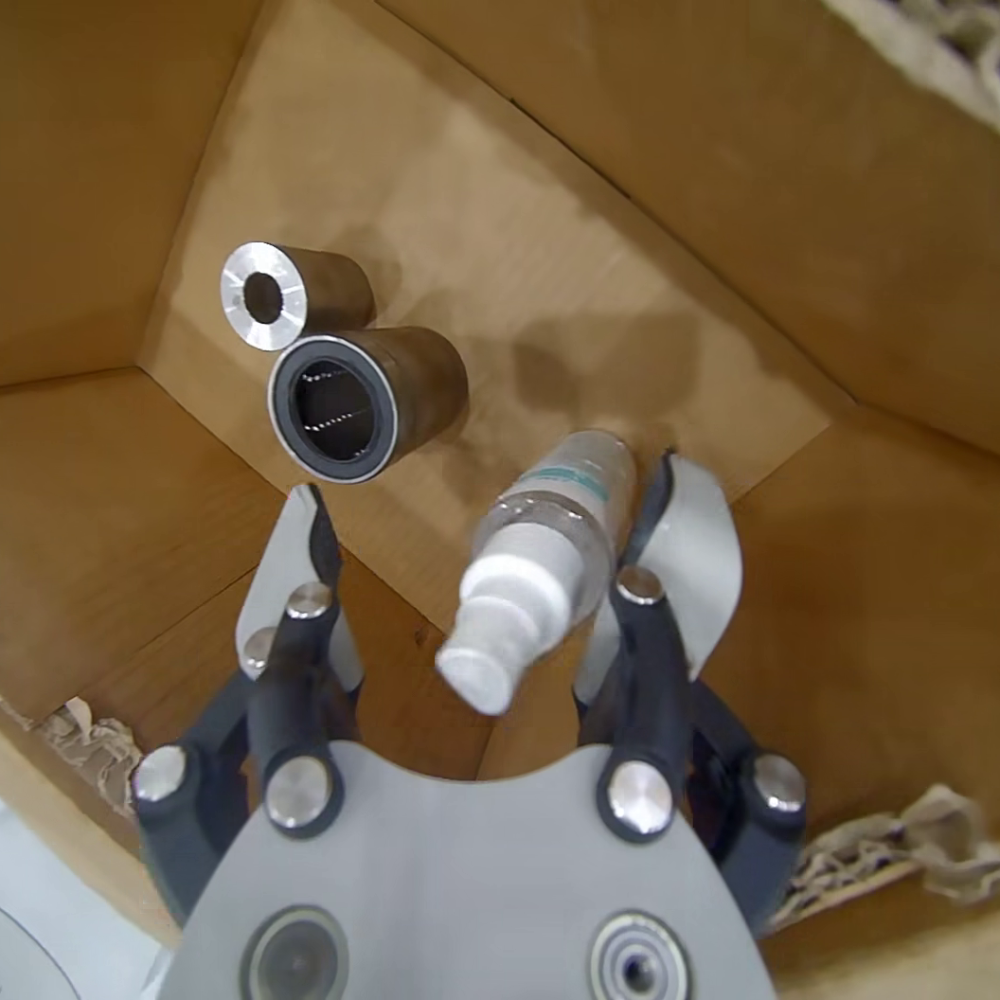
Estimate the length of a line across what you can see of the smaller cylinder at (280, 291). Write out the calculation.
Real size ≈ 5.8 cm
Endpoints: (224, 308), (361, 269)
Size in pixels = √((361 - 224)² + (308 - 269)²) = 142 px
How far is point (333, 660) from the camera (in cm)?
8.1
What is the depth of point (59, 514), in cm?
17.6
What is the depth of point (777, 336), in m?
0.164
